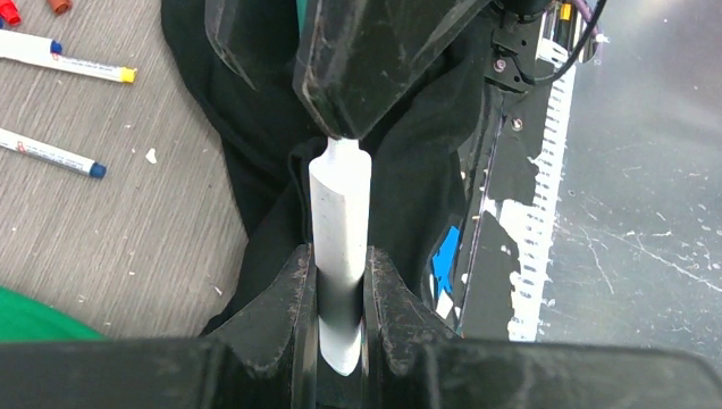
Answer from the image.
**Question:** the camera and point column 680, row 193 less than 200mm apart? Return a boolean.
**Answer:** false

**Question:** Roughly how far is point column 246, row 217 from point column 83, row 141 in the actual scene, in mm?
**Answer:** 123mm

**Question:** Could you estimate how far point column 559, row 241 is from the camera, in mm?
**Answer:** 420mm

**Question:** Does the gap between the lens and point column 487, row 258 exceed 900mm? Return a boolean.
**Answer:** false

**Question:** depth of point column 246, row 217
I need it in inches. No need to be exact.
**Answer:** 14in

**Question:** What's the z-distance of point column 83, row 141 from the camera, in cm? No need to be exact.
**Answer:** 33cm

